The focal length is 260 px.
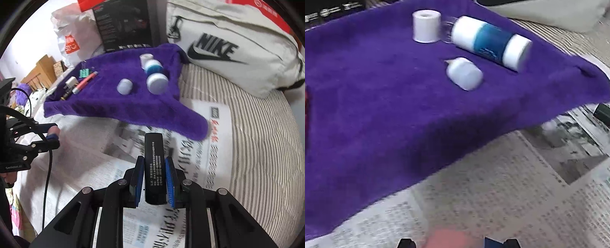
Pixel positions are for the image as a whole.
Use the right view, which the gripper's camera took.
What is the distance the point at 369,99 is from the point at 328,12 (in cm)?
22.7

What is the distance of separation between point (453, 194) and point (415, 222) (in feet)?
0.102

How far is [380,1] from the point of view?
0.408m

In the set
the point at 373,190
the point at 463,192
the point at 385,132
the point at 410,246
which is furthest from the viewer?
the point at 385,132

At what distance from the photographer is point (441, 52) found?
274 millimetres

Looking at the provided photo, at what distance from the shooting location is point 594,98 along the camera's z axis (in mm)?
240

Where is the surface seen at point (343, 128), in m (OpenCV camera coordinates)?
(-0.088, 0.001, 0.191)

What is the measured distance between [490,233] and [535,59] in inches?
7.22

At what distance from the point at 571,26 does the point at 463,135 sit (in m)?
0.320

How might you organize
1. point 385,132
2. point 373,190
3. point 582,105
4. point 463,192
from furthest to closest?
point 582,105
point 385,132
point 463,192
point 373,190

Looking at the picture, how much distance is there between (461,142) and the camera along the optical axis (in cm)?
17.3

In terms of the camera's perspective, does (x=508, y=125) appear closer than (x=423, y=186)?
No

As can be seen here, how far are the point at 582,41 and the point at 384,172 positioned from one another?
359mm

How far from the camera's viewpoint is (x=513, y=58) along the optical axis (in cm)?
24.2

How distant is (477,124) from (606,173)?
115 mm

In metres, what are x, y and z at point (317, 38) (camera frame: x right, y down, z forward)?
(-0.152, -0.102, 0.254)

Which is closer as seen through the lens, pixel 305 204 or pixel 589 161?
pixel 305 204

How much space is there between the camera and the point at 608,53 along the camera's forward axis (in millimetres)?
353

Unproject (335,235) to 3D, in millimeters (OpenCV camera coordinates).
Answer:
(-75, 65, 137)

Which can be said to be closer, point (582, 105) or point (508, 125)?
point (508, 125)

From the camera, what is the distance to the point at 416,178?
16.2 centimetres

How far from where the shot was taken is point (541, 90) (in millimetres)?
195

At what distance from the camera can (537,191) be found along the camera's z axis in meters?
0.170
